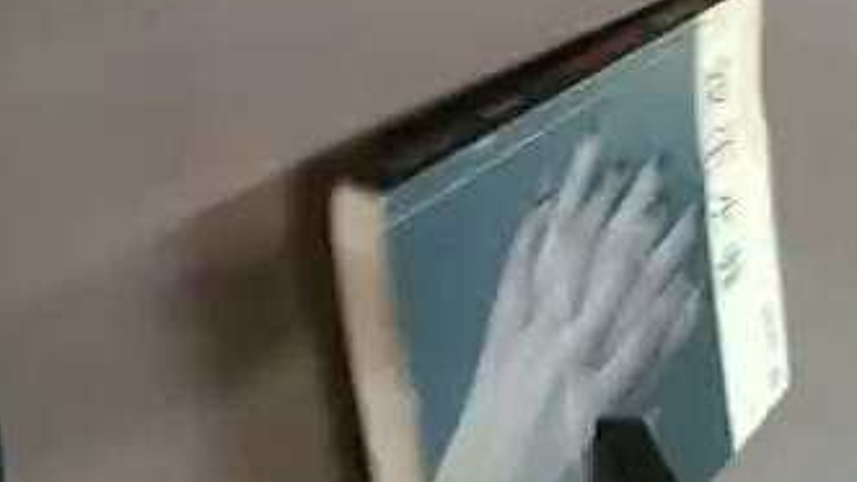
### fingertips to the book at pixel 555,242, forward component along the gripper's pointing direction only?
Around 4.5in forward.

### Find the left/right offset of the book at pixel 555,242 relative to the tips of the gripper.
It comes to 2.3in right.

